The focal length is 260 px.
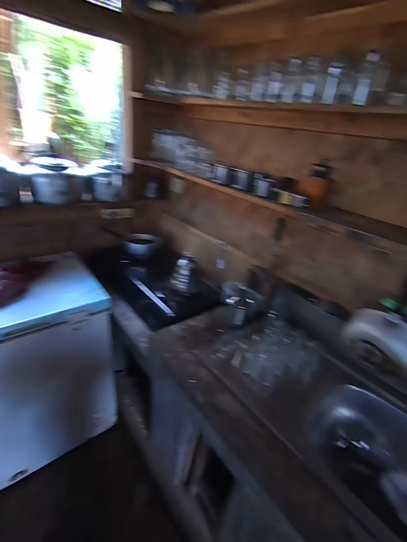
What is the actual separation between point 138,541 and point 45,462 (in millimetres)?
536

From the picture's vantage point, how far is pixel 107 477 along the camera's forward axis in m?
1.210

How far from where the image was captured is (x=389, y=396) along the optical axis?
75.1cm

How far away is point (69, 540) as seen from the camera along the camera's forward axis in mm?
1018

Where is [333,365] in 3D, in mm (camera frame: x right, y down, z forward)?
(413, 300, 816)

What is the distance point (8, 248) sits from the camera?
127.2cm

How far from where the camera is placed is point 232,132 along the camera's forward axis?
119.8 centimetres

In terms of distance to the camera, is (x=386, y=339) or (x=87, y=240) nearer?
(x=386, y=339)

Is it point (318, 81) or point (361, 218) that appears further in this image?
point (361, 218)

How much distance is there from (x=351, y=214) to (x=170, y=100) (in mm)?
1014

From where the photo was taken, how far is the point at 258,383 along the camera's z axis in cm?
73.6

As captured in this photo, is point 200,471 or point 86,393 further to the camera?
point 86,393

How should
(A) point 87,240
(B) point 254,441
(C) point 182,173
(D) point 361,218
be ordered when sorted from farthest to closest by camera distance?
(A) point 87,240
(C) point 182,173
(D) point 361,218
(B) point 254,441

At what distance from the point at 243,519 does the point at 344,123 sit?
122.3 centimetres

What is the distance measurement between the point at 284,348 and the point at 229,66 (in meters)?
1.194

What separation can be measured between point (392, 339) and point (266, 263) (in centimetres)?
60.9

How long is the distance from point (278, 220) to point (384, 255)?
17.06 inches

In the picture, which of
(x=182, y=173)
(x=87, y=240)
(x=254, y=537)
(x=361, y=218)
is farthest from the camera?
(x=87, y=240)

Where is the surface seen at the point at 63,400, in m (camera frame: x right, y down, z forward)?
(-0.597, 0.551, 1.095)

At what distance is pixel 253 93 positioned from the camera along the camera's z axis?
3.321 ft

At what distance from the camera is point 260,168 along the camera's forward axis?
1163 mm

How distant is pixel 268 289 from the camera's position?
3.345 feet

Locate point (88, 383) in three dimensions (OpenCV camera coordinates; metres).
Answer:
(-0.509, 0.496, 1.137)
